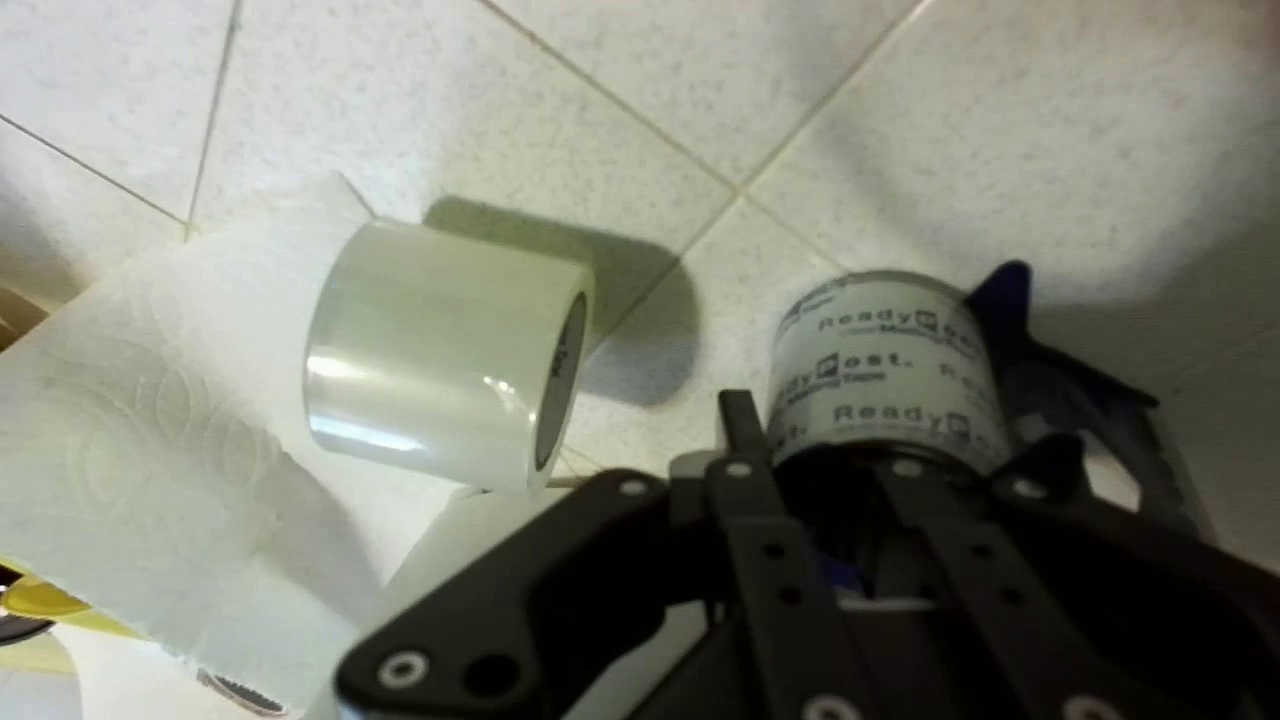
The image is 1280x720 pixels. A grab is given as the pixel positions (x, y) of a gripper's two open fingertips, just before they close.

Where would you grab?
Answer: [[301, 245], [613, 408]]

